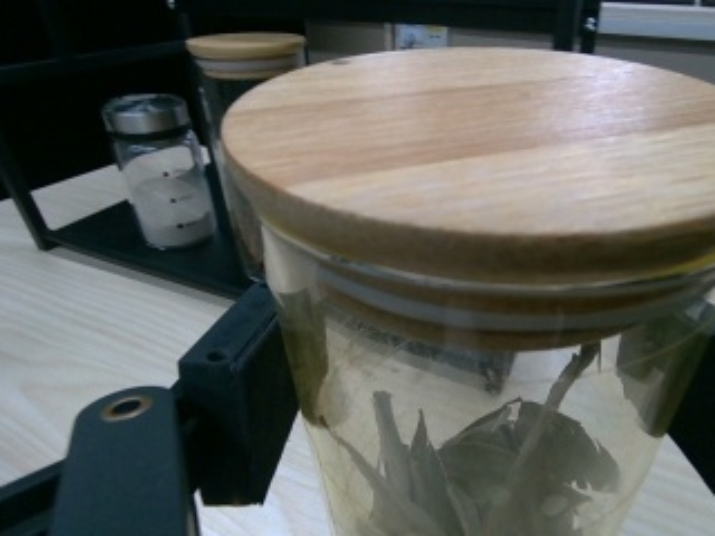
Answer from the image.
the jar at pixel (155, 144) long side:
0.113 meters.
